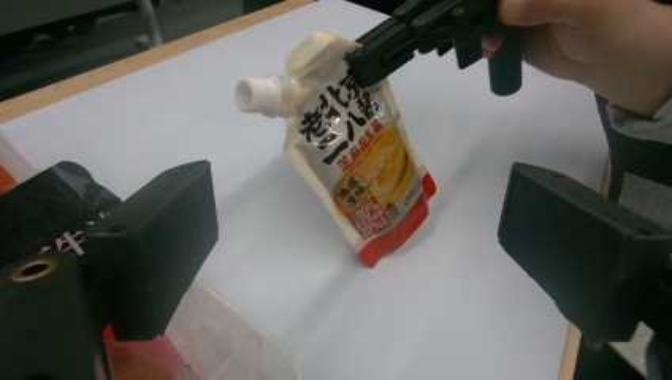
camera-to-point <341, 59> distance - 20 centimetres
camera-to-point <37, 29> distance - 164 centimetres
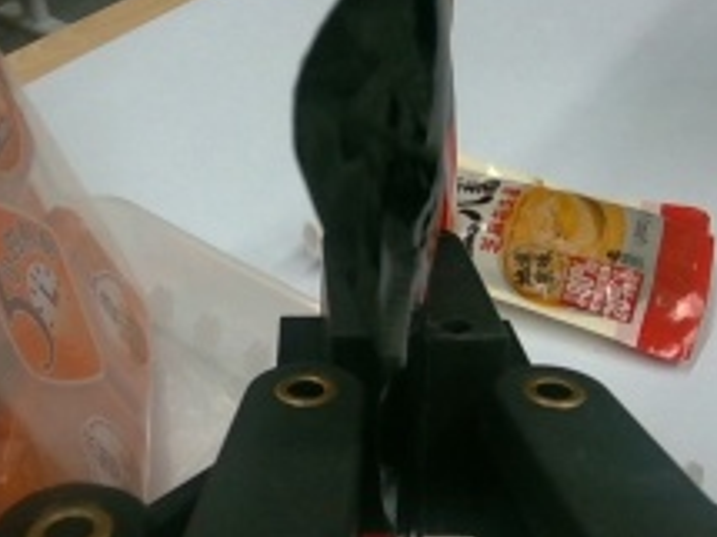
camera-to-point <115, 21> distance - 51 centimetres
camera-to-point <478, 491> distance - 9 centimetres
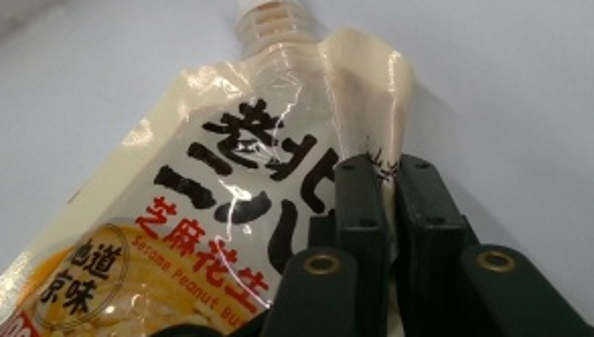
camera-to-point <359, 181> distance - 8 centimetres
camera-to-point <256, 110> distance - 12 centimetres
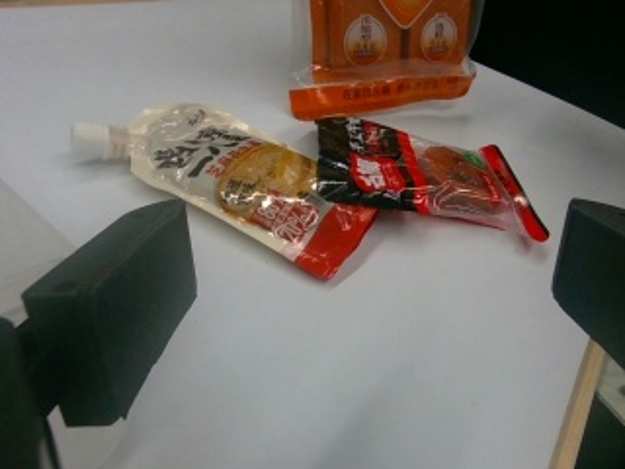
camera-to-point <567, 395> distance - 19 centimetres
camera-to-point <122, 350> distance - 7 centimetres
